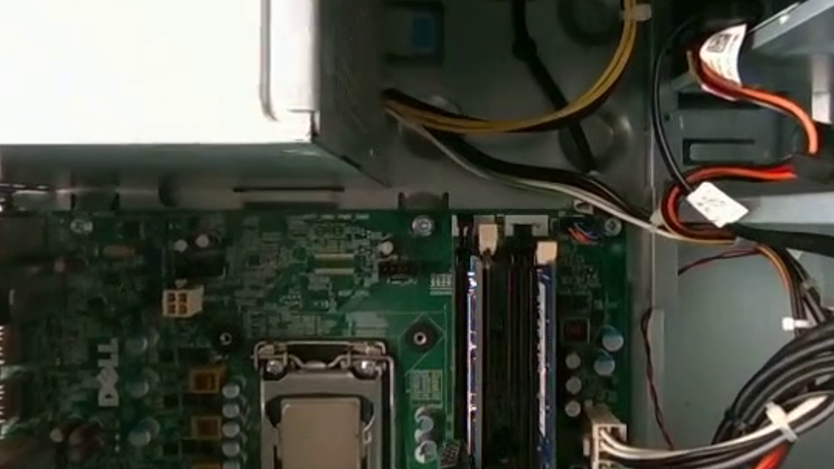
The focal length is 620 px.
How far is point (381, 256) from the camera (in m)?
0.23
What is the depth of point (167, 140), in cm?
9.5
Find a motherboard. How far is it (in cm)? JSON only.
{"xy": [232, 375], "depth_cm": 23.5}
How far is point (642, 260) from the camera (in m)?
0.24
